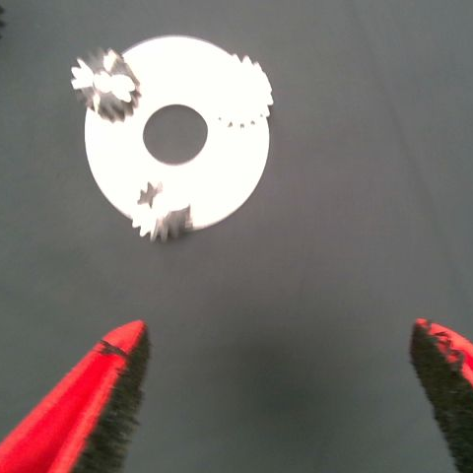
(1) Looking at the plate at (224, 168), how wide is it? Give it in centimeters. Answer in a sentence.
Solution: I'd put it at 13.9 centimeters.
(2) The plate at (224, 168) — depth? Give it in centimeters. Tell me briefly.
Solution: 27.9 centimeters from the camera.
